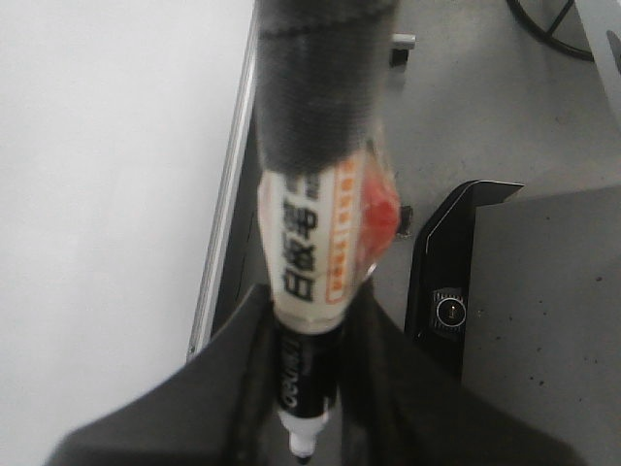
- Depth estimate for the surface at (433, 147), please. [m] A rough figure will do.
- About 1.09 metres.
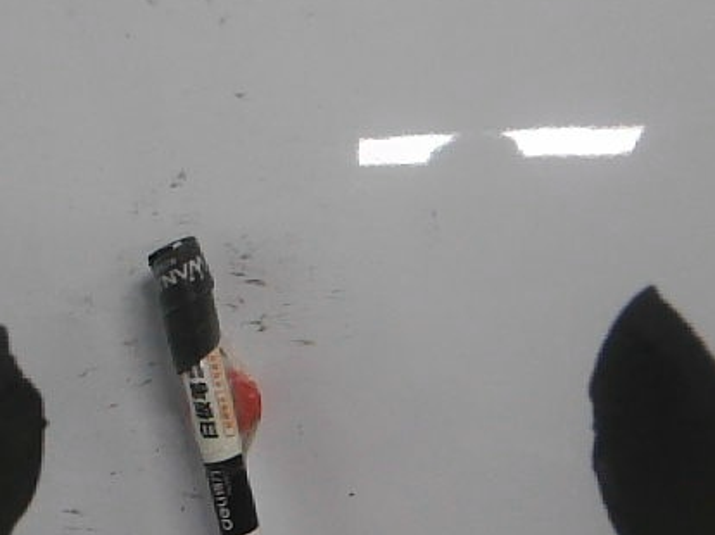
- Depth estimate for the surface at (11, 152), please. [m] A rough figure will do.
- About 0.33 metres.
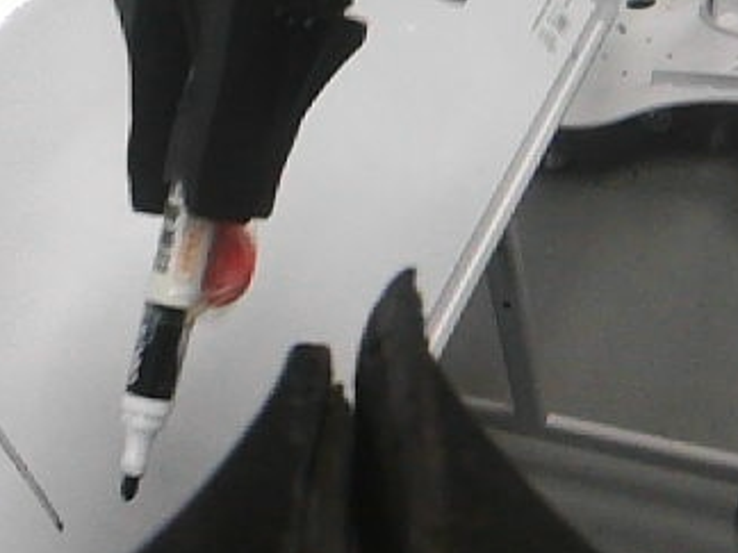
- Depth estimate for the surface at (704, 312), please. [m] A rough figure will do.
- About 1.57 metres.
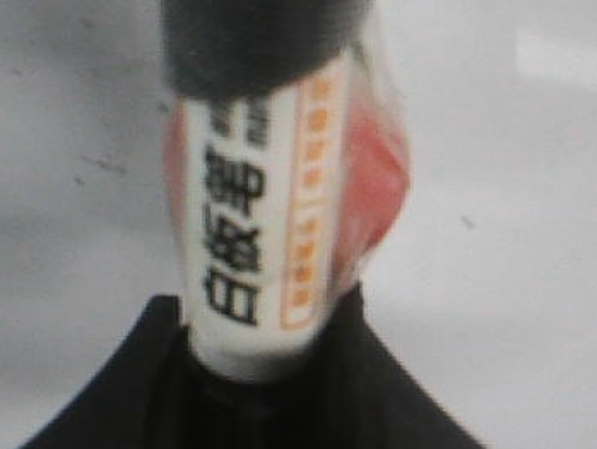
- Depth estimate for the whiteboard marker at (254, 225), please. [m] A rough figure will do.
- About 0.09 metres.
